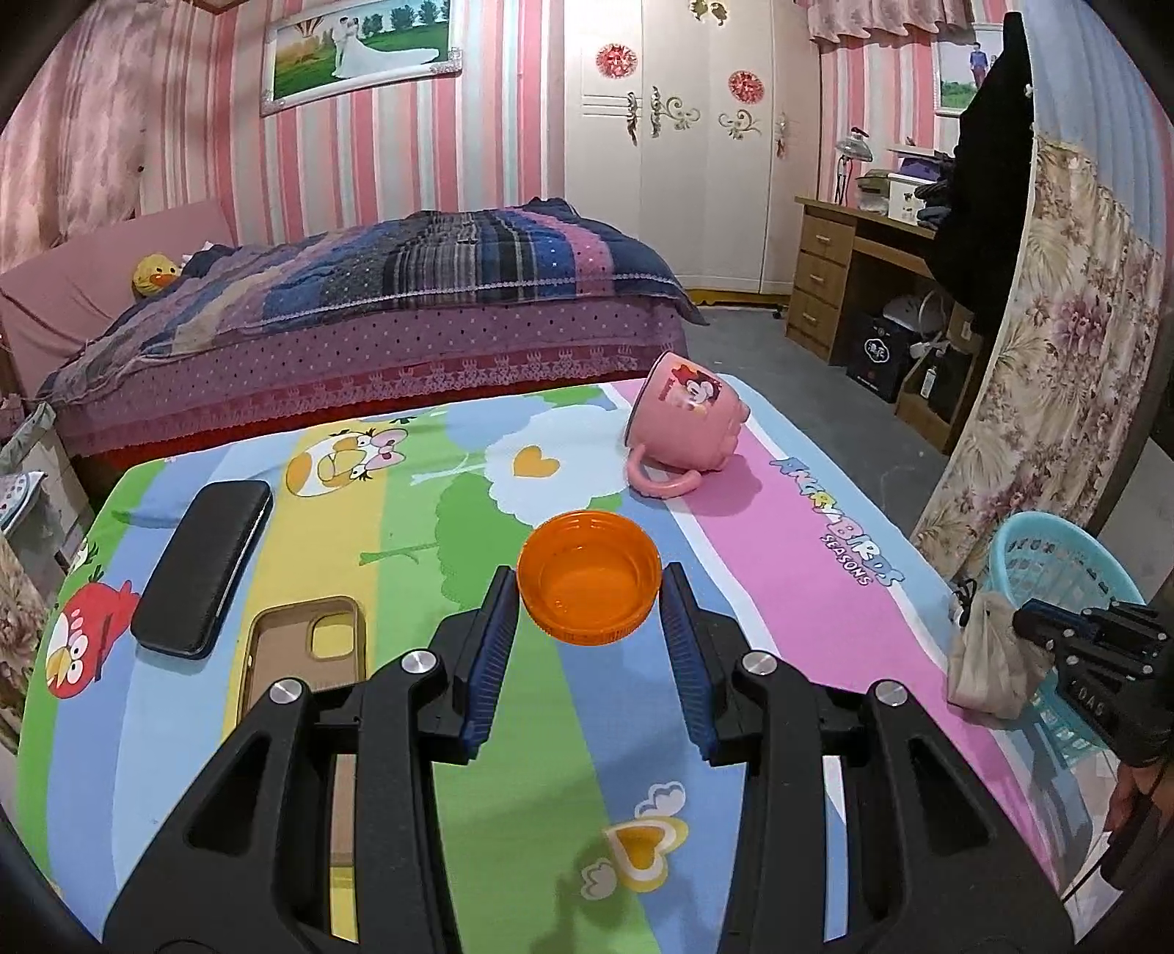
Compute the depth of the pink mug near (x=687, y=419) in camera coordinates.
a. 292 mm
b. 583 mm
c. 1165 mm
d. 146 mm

a

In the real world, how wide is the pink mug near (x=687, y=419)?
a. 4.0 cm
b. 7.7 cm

b

